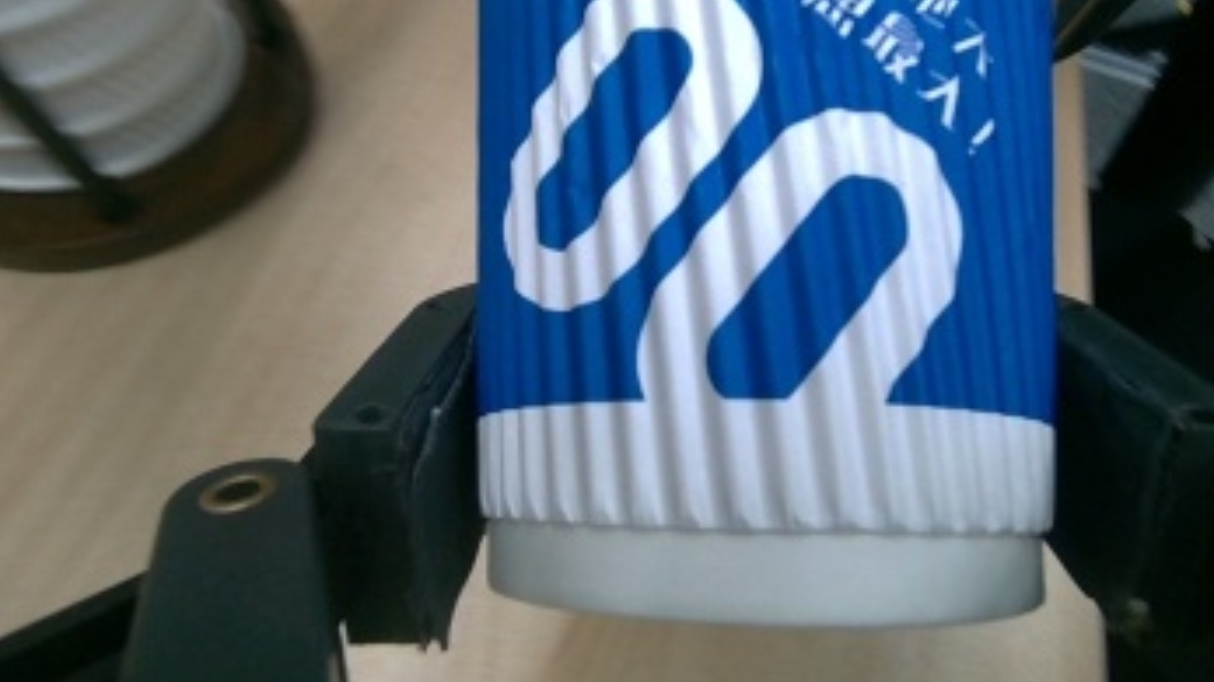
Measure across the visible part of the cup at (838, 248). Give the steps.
True size: about 5.2 cm
Endpoints: (481, 248), (1051, 248)
Size in the image = 1051 - 481 = 570 px
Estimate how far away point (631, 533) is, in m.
0.061
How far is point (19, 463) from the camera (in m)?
0.162
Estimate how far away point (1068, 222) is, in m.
0.235
